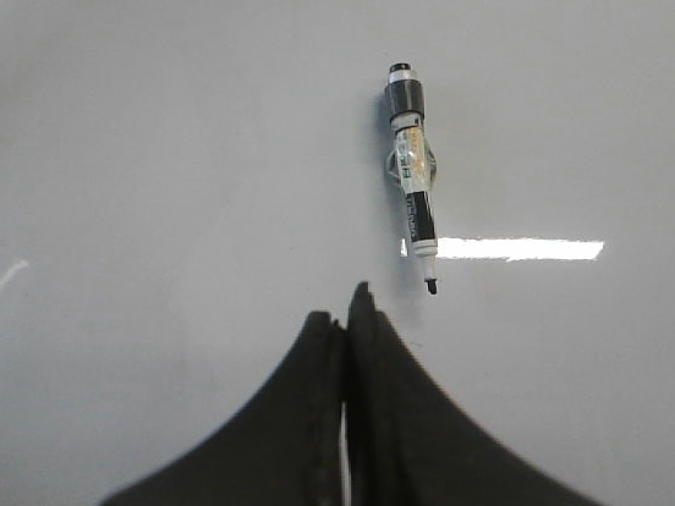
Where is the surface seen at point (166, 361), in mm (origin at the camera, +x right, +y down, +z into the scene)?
(-101, 64, 362)

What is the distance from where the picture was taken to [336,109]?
1.218 ft

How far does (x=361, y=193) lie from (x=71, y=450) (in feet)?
0.74

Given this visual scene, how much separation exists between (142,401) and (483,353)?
202mm

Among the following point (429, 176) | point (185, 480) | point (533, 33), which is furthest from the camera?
point (533, 33)

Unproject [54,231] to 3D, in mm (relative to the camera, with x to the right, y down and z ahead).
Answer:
(-171, -13, 370)

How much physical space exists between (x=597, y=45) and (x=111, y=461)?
15.14 inches

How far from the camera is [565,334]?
1.170 feet

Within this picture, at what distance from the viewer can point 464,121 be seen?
0.37 meters

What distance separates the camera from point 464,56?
0.37m

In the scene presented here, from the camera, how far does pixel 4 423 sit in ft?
1.19

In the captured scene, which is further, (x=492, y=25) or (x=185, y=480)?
(x=492, y=25)

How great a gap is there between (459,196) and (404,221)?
0.04 meters

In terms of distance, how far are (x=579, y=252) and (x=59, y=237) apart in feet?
1.03

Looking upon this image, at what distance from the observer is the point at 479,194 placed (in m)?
0.36

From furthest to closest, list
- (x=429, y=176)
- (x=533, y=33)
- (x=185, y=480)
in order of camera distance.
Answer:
(x=533, y=33) > (x=429, y=176) > (x=185, y=480)

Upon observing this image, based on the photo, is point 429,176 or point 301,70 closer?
point 429,176

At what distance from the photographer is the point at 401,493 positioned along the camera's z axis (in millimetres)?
67

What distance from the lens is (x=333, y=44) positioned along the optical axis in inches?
14.74

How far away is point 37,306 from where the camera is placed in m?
0.37

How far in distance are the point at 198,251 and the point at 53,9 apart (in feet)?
0.60

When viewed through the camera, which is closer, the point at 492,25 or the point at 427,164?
the point at 427,164

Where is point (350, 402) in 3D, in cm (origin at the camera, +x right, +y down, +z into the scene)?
(0.2, 2.7, 10.9)
